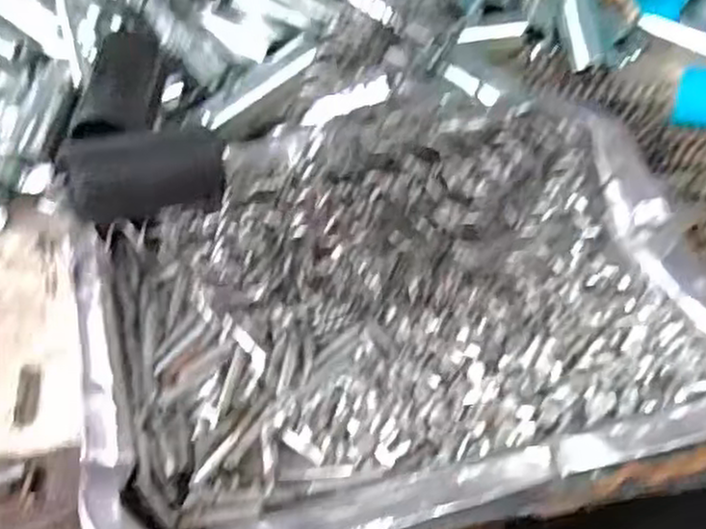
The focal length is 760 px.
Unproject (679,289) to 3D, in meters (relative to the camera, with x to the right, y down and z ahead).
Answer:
(0.136, 0.011, 0.314)

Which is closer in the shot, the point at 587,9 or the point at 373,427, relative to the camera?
the point at 373,427

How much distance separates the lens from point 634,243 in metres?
0.334

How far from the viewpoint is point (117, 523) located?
0.250 metres

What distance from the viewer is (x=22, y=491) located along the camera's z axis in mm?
282

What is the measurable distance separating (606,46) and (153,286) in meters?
0.273

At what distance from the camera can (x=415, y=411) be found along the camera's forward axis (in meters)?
0.298

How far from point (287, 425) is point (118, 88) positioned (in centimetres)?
17.0

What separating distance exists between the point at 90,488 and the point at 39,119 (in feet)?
0.576

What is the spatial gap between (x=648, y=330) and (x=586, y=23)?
191 millimetres

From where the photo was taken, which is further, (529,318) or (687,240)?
(687,240)

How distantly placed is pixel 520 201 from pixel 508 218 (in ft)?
0.033

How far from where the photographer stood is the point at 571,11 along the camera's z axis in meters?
0.420

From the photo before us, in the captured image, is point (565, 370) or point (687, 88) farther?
point (687, 88)

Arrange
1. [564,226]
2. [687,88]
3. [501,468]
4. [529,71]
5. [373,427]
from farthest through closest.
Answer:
[529,71] → [687,88] → [564,226] → [373,427] → [501,468]

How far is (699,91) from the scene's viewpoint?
0.386 meters

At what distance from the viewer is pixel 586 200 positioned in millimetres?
355

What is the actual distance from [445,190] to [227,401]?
13.1cm

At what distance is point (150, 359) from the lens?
30.3cm

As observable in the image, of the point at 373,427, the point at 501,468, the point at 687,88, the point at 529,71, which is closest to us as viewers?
the point at 501,468

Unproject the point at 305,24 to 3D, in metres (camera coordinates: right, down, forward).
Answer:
(-0.024, -0.121, 0.384)

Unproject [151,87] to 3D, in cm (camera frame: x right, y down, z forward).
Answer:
(-9.3, -8.2, 35.0)

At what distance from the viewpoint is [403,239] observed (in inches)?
13.16
